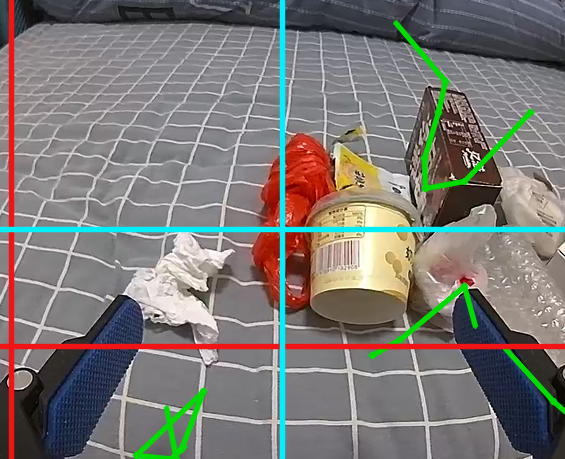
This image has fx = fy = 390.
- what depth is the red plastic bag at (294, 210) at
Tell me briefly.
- Around 11.1 inches.
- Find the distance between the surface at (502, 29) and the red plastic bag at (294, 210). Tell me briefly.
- roughly 31.4 inches
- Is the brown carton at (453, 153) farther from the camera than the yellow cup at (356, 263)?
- Yes.
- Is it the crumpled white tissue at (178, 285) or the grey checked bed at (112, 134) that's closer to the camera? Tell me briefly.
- The crumpled white tissue, by the look of it.
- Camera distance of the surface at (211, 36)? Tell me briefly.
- 28.9 inches.
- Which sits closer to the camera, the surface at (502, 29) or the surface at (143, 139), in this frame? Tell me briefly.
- Going with the surface at (143, 139).
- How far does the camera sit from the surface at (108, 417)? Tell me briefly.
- Maybe 8.2 inches.
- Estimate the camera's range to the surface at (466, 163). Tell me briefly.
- I'd estimate 10.6 inches.
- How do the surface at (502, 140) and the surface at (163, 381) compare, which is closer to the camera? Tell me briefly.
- the surface at (163, 381)
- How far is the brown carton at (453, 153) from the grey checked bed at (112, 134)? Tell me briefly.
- About 14.9 inches, straight-line.
